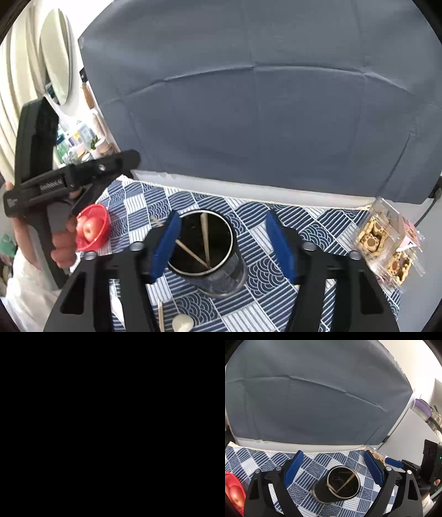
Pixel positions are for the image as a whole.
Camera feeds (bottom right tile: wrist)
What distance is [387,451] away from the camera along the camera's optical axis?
2.327ft

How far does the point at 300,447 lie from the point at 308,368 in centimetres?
36.3

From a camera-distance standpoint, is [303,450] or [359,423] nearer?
[303,450]

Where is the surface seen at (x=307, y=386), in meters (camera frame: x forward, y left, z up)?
(0.242, 0.083, 0.136)

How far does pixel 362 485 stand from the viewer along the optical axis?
0.348 metres

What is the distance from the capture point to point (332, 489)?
6.42 inches

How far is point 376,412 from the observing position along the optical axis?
41.8 cm

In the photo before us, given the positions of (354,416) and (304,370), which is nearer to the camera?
(304,370)

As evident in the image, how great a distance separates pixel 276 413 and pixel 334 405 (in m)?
0.232

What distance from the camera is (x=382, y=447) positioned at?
76.8cm

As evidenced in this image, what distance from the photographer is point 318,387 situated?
257 mm

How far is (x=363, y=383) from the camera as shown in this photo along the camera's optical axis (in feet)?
0.946

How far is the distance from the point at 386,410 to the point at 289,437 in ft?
1.867

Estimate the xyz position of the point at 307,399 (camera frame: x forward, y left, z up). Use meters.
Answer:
(0.271, 0.089, 0.101)

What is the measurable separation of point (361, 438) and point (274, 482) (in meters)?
0.554

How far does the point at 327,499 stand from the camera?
0.183 m

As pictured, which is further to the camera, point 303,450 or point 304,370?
point 303,450
